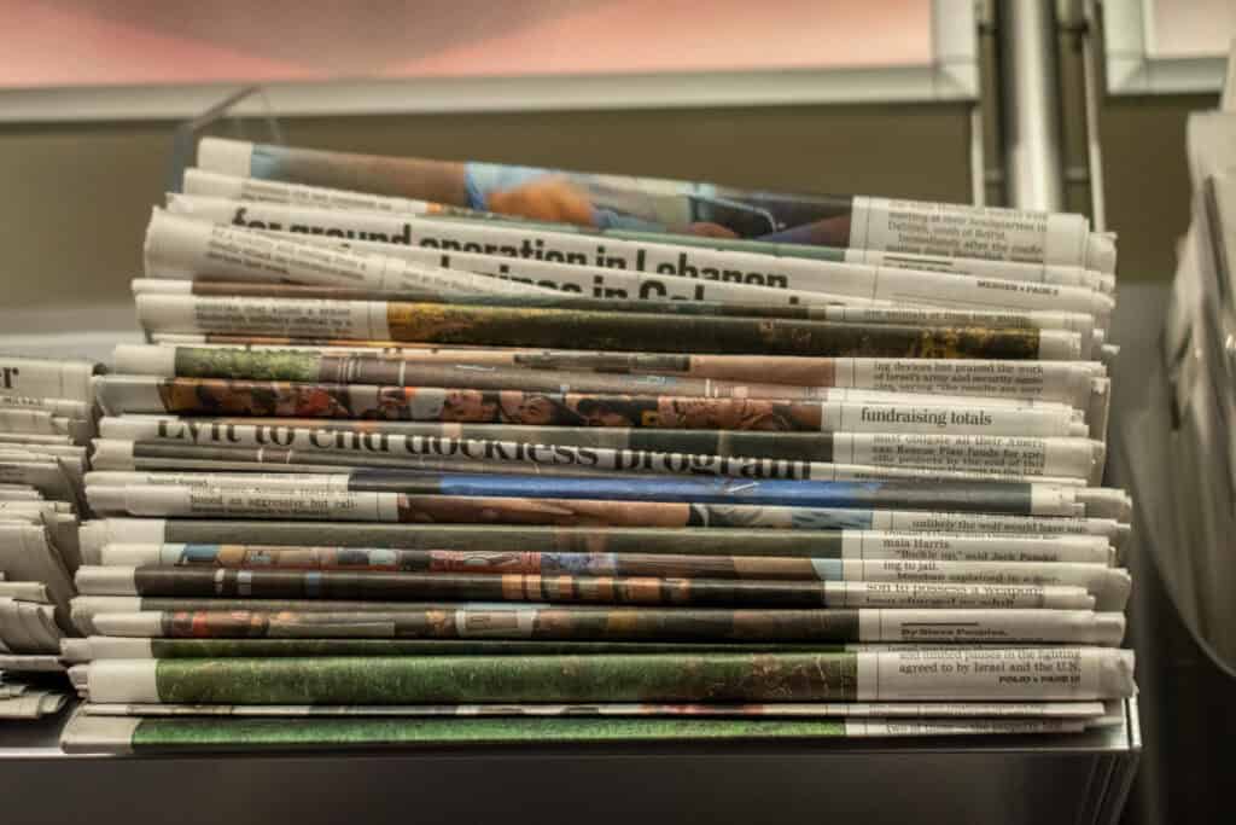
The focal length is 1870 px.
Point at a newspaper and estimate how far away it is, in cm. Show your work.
Pixel: (613, 533)
Endpoints: (87, 533), (1125, 526)
Apparent size = √((1125 − 87)² + (533 − 526)²) = 1038 px
Real size ≈ 29.0 cm
Distance = focal length × real size ÷ apparent size = 1870 × 29.0 ÷ 1038 = 52.2 cm
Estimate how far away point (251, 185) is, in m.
0.58
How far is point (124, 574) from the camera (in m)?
0.52
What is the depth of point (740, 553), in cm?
51.8
